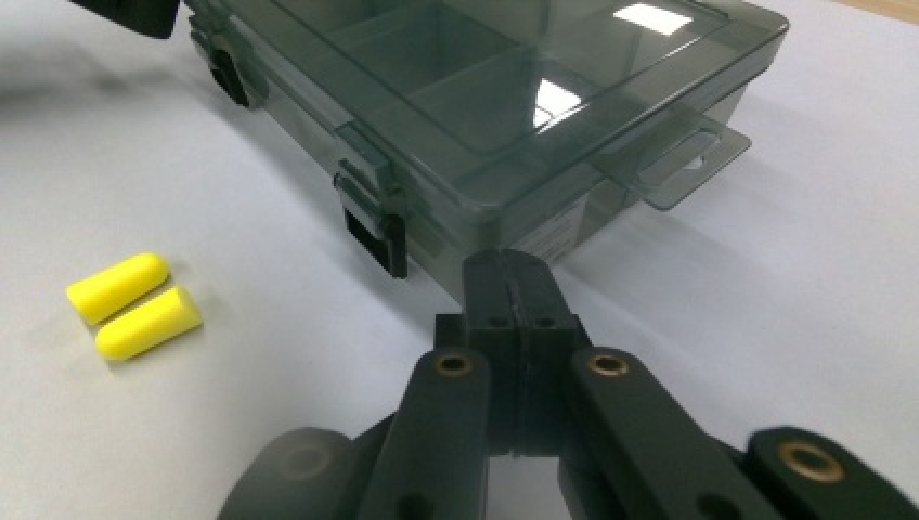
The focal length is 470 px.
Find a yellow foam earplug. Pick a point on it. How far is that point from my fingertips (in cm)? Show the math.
Where the fingertips would meet: pixel (496, 287), depth: about 11.2 cm
Yellow foam earplug: pixel (167, 317), depth: about 12.8 cm
Forward = object depth - fingertip depth = 12.8 - 11.2 = 1.6 cm
Right of the fingertips: about -8.8 cm
Down from the fingertips: about 0.9 cm
Total distance = sqrt(forward^2 + right^2 + down^2) = sqrt(1.6^2 + (-8.8)^2 + 0.9^2) = 9.0 cm
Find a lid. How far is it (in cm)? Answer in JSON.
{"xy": [495, 85], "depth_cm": 13.3}
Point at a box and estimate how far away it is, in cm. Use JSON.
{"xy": [495, 118], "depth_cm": 12.2}
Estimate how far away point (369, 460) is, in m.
0.06
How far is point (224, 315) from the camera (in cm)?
13.7
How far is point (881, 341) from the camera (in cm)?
12.6
